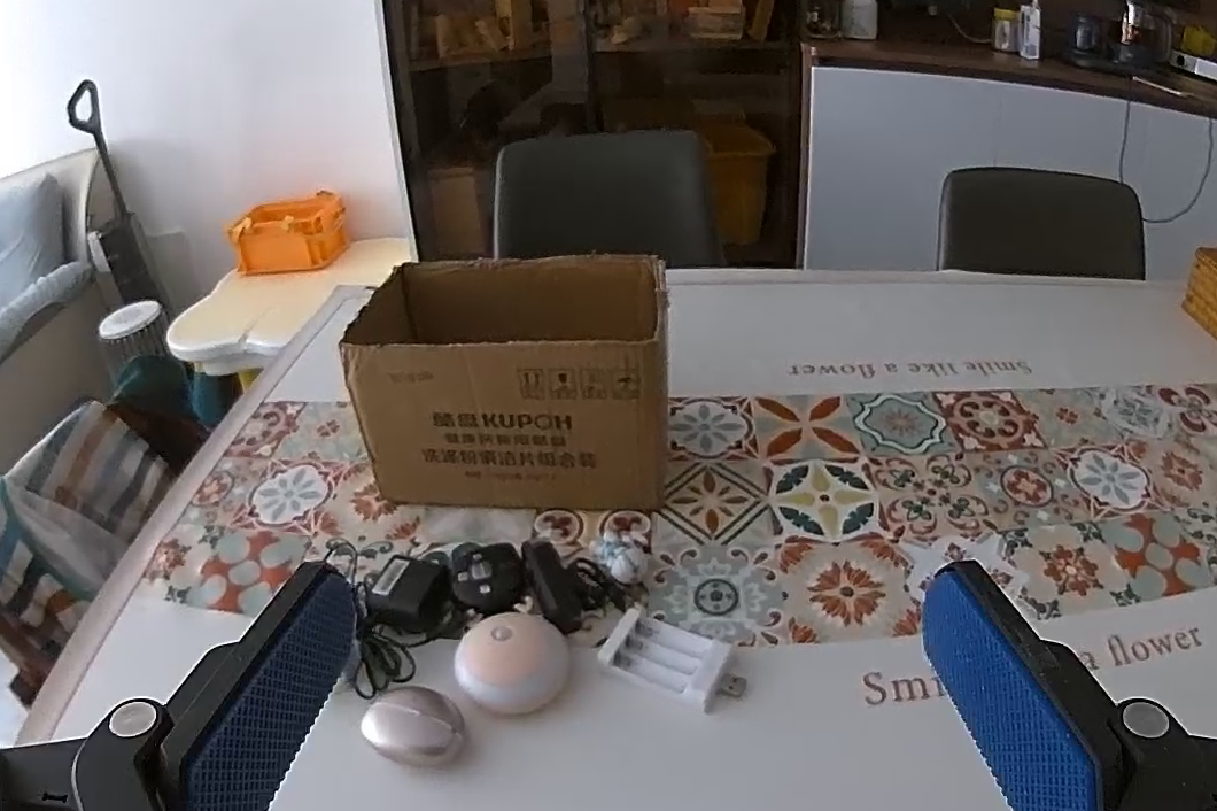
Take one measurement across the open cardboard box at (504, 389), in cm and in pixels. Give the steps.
Physical size ≈ 20.9 cm
Edge pixels: (504, 259), (504, 509)
Apparent size = 509 − 259 = 250 px
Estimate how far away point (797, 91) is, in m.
1.335
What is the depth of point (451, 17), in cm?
132.3
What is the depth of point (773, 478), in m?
0.574
